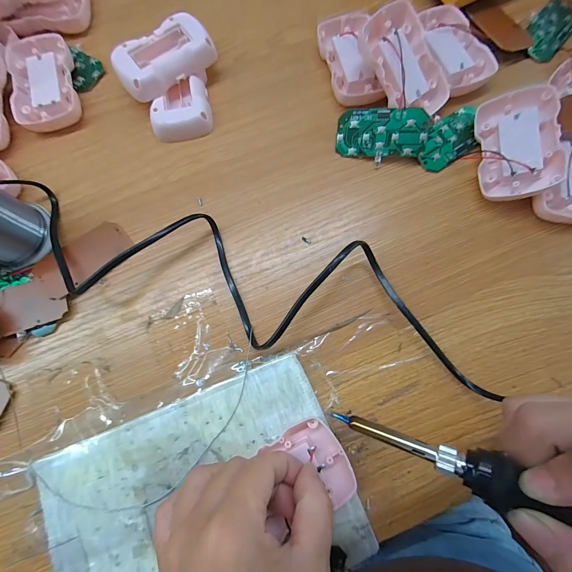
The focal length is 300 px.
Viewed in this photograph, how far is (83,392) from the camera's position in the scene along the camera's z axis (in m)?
0.23

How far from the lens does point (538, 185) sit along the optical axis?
0.783ft

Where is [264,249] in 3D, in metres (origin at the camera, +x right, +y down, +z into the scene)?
(-0.018, -0.030, 0.253)

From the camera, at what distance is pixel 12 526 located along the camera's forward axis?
0.20 m

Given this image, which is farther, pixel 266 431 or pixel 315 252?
pixel 315 252

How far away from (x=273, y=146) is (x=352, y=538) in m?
0.30

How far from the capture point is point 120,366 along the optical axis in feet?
0.76

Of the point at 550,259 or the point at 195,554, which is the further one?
the point at 550,259

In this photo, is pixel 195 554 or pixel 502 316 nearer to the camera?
pixel 195 554

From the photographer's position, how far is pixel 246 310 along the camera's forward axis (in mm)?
240

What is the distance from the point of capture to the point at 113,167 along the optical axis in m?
0.28

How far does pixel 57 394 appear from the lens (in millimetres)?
230

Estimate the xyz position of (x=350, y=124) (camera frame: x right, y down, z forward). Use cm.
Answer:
(5.6, -14.0, 26.6)

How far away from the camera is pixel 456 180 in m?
0.26

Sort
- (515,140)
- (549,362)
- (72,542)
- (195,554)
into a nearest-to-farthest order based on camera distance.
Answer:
(195,554) → (72,542) → (549,362) → (515,140)

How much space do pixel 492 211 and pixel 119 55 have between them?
344 millimetres

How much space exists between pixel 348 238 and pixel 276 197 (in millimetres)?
71

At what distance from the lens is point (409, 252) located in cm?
24.9

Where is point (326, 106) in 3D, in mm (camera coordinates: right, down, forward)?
(37, -165, 283)

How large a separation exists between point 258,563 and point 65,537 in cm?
16.8

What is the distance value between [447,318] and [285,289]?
0.13m

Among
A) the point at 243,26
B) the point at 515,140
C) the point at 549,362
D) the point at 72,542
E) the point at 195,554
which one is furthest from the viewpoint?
the point at 243,26

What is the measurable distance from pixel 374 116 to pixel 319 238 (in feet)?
0.38
